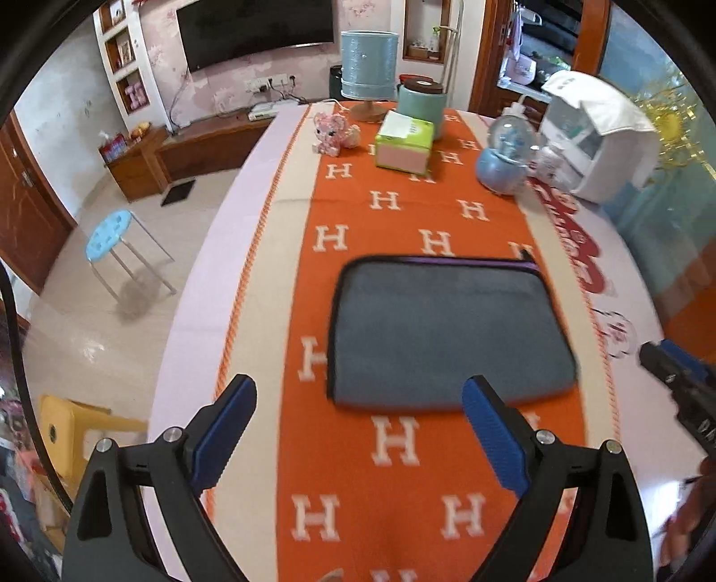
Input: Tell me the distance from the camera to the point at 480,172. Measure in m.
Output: 0.441 metres
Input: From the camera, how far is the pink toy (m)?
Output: 0.462 metres
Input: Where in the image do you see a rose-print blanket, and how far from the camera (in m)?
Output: This photo doesn't show any rose-print blanket.
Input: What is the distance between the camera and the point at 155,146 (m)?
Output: 1.479 metres
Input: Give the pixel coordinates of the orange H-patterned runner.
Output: 394,447
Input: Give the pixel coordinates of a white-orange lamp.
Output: I don't see the white-orange lamp anywhere in the frame.
